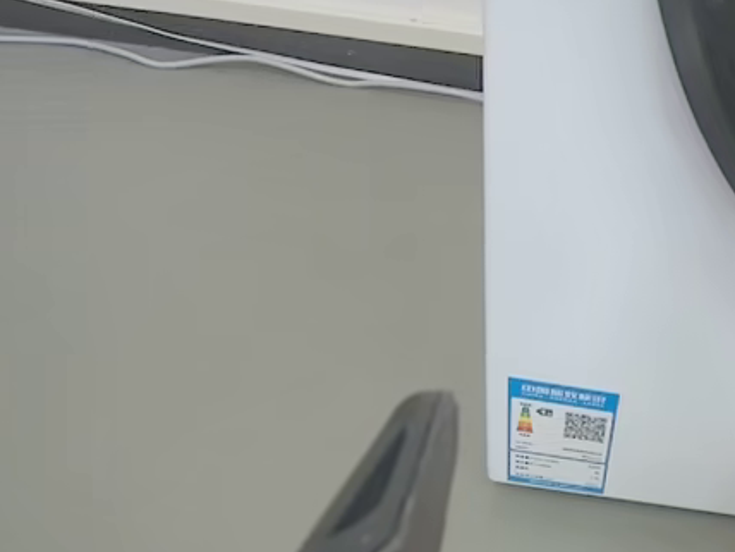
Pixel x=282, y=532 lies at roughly 555mm from the camera.
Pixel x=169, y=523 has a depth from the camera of 576mm.
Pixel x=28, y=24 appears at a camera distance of 1055mm.
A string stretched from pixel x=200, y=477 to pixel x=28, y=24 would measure 659mm.
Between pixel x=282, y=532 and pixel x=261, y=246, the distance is 278mm.
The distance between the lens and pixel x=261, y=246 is 761mm.
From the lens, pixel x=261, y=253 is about 755mm away.
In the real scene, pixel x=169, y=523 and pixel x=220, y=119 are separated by 450mm, point to point.
